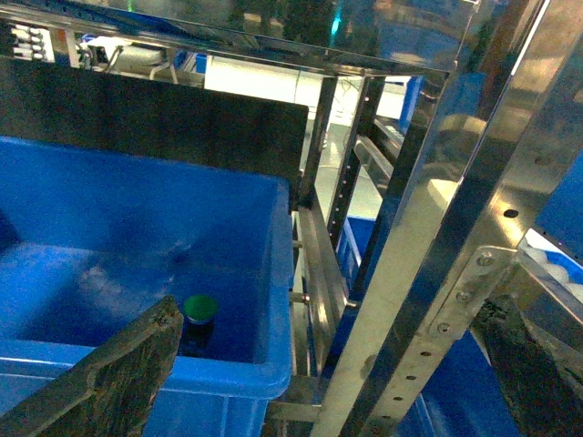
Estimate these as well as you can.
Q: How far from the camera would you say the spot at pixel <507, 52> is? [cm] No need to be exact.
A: It's roughly 20 cm from the lens.
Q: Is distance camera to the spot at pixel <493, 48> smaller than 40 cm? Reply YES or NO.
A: YES
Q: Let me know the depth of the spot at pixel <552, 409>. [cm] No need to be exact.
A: Around 7 cm.
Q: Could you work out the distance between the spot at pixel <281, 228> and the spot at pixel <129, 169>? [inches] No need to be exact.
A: Just about 10 in.
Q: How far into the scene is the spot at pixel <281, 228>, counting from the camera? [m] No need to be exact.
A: Close to 0.41 m.
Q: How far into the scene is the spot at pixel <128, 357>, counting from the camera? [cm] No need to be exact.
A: I'd estimate 7 cm.
